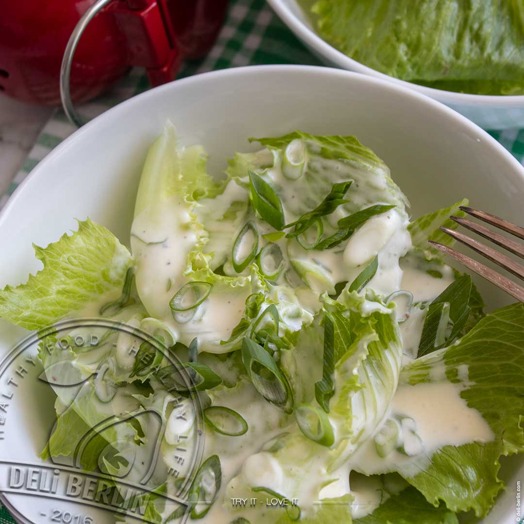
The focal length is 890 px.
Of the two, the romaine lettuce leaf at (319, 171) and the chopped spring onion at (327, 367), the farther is the romaine lettuce leaf.
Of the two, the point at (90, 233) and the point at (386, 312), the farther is the point at (90, 233).
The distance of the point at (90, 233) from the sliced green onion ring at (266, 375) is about 10 cm.
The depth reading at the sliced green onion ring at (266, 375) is 33 cm.
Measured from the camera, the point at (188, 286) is 35 cm away.
